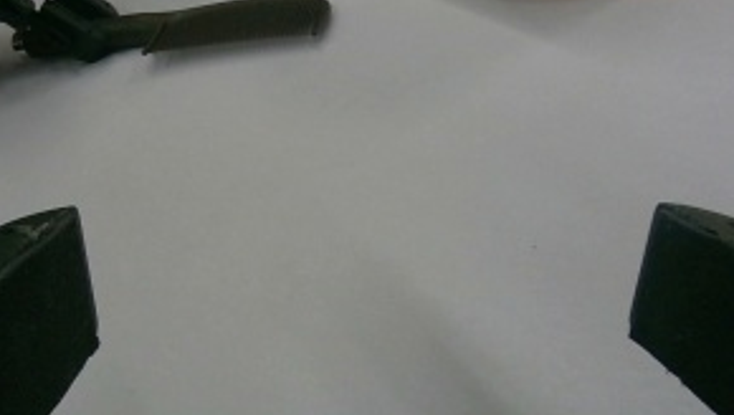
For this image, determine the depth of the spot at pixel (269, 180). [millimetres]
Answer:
232mm.
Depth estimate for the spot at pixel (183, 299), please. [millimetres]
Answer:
200mm.
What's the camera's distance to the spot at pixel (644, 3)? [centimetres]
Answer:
25.6cm.
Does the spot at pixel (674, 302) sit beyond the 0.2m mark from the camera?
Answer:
No.
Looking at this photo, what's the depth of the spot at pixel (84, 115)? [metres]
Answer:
0.301m.
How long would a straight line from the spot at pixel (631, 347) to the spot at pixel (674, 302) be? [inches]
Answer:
3.1in.
